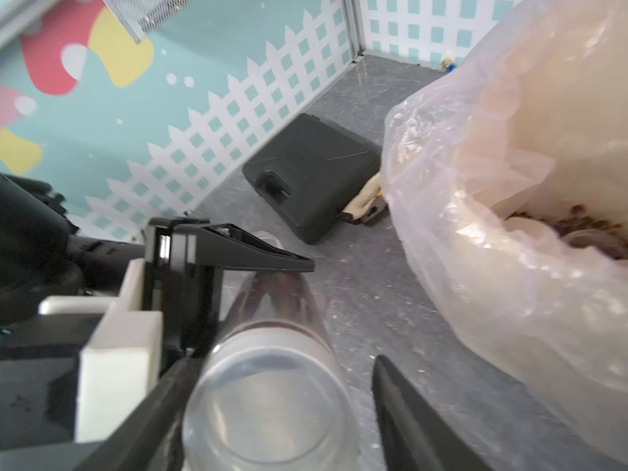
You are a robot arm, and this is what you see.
Q: 20 centimetres — is the spot at pixel (552, 295) closer than that to the camera?
A: yes
Q: Does the spot at pixel (371, 46) fall at a range of less than 120 centimetres from the camera?
A: yes
Q: Determine whether the spot at pixel (380, 99) is located at a distance greater than 40 centimetres from the camera.
A: yes
Q: From the camera's point of view, is the spot at pixel (590, 194) more than 69 centimetres away?
A: no
Q: Depth comparison between the spot at pixel (415, 131) and the spot at pixel (490, 259): which is farther? Tell me briefly.
A: The spot at pixel (415, 131) is the farther one.
Q: Measure the straight-line distance from the spot at pixel (371, 46) to the spot at pixel (520, 155). Give it in cm. Tell me briefly.
A: My estimate is 72.6 centimetres.
Q: distance from camera to the spot at pixel (520, 155) in cm? Tell me briefly.
A: It's roughly 17.7 centimetres from the lens.
